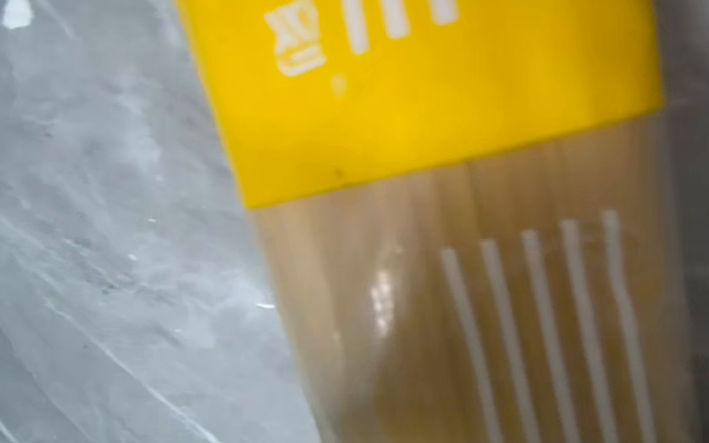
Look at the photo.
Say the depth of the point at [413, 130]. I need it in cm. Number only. 7.1
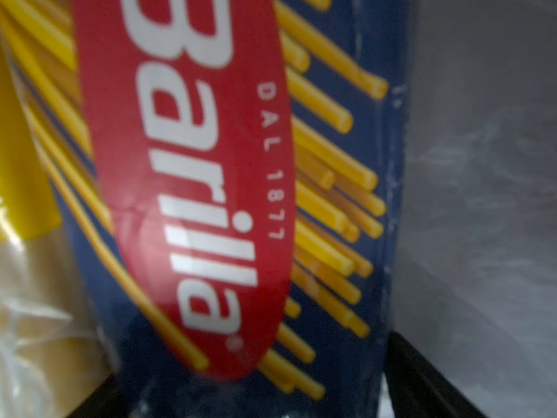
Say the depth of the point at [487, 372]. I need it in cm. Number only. 10.1
